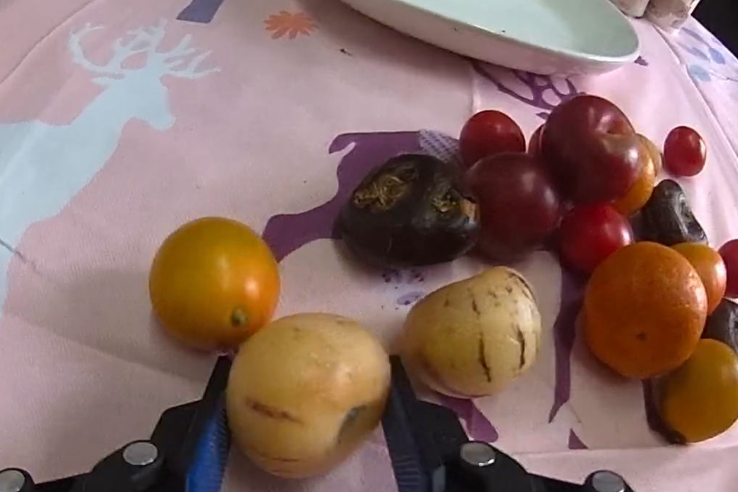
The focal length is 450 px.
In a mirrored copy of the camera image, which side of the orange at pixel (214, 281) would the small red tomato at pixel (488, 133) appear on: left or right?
left
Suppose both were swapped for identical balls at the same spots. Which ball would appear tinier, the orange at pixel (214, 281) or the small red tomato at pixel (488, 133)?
the small red tomato
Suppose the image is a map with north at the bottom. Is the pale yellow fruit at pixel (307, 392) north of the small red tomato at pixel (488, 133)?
yes
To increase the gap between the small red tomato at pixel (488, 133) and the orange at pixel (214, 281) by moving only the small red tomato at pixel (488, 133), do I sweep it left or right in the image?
right
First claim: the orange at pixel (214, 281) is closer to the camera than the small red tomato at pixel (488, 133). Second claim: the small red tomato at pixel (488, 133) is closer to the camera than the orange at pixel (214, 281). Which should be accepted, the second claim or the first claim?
the first claim
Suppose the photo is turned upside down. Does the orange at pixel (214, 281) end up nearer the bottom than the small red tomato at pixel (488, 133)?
no
